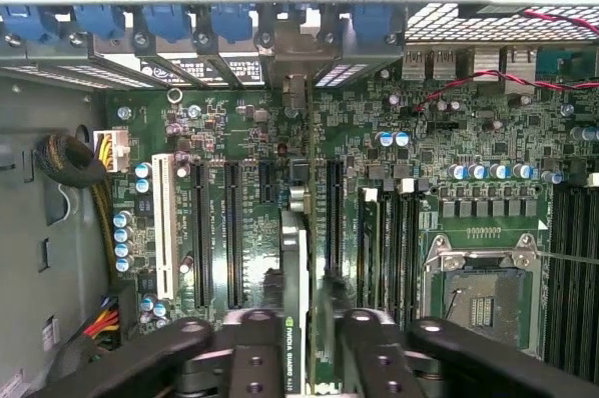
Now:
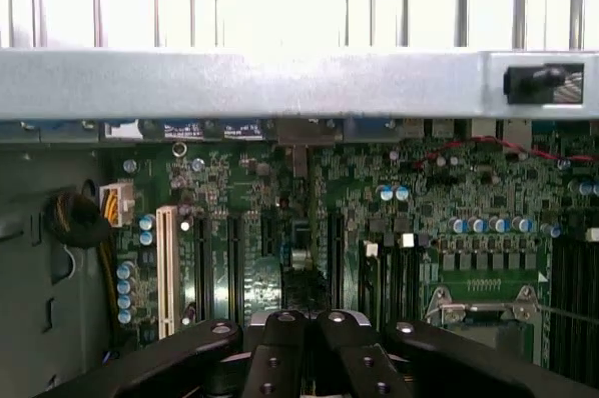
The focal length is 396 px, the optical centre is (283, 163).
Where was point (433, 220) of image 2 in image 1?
[433, 167]
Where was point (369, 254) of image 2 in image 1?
[368, 199]
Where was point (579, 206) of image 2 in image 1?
[581, 153]
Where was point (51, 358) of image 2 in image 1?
[48, 298]
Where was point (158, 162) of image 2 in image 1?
[153, 109]
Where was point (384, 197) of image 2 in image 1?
[383, 143]
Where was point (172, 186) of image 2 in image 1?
[168, 132]
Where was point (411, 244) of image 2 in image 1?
[411, 189]
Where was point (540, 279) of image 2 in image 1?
[540, 227]
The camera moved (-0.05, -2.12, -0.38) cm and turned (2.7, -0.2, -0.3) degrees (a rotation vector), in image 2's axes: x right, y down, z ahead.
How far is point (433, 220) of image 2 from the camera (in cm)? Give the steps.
In image 1: (433, 167)
Lens distortion: small
With the camera's turn undone = (433, 167) rotated by (-2.7, 0.2, 0.3) degrees = (435, 186)
Disparity in y = 186 − 220 = -34 px
Pixels from centre = 186 − 163 = 23 px
Depth = (focal length × move down − pixels from centre × move ahead) ÷ disparity = (396 × (-2.12) − 23 × (-0.38)) ÷ (-34) = (-839.52 − (-8.74)) ÷ (-34) = -830.78 ÷ (-34) = 24.4 cm
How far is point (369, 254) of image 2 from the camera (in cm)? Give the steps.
In image 1: (368, 199)
Lens distortion: small
With the camera's turn undone = (368, 199) rotated by (-2.7, 0.2, 0.3) degrees = (370, 218)
Disparity in y = 218 − 254 = -36 px
Pixels from centre = 218 − 163 = 55 px
Depth = (focal length × move down − pixels from centre × move ahead) ÷ disparity = (396 × (-2.12) − 55 × (-0.38)) ÷ (-36) = (-839.52 − (-20.9)) ÷ (-36) = -818.62 ÷ (-36) = 22.7 cm
